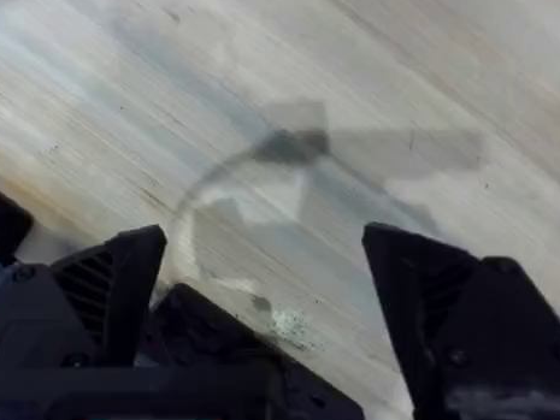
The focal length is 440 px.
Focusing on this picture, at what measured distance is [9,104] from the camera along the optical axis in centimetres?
33.7

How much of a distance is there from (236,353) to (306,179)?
0.154 m

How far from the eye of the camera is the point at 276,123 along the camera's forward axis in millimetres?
339

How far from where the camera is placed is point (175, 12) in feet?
1.057

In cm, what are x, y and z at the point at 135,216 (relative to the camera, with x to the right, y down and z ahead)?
(-11.8, 0.5, 35.4)

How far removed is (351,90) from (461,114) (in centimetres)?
8.5

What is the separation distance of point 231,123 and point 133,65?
0.285 feet

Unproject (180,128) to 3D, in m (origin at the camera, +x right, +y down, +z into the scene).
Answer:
(-0.078, -0.064, 0.340)

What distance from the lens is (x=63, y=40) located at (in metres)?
0.327

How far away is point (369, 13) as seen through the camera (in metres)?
0.322

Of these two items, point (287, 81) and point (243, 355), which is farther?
point (243, 355)

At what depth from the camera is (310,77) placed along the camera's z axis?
33.1 centimetres

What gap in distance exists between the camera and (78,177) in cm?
34.8

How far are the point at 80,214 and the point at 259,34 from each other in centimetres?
20.3

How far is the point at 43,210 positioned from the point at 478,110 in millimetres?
351

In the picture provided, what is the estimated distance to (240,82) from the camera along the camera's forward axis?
33.2 centimetres

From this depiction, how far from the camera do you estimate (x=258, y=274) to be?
36.4 centimetres

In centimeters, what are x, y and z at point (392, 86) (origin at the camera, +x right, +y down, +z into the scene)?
(8.3, -9.3, 33.2)

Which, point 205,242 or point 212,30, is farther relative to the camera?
point 205,242

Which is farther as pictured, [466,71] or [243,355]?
[243,355]

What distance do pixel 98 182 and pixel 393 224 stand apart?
23.9 centimetres
